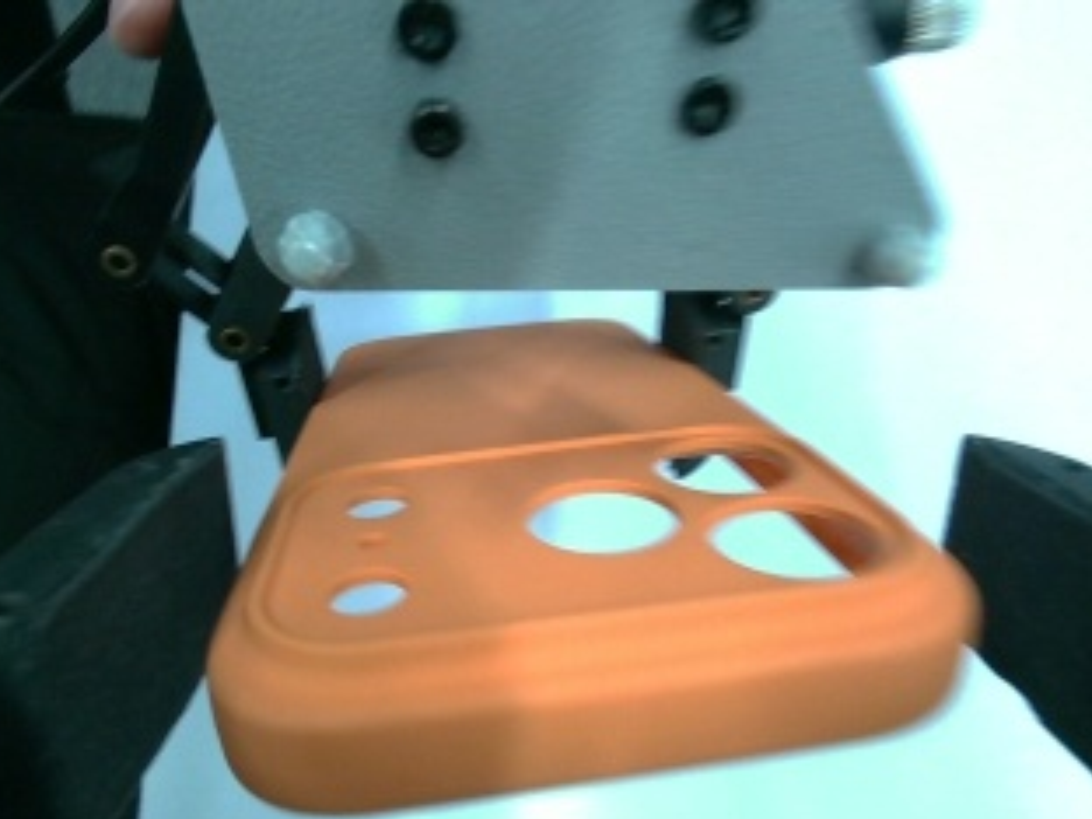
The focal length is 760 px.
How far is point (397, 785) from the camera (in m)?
0.064
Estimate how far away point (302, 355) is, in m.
0.133
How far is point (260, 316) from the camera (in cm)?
12.2
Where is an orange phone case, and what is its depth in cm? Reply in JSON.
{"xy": [558, 666], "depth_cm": 6.4}
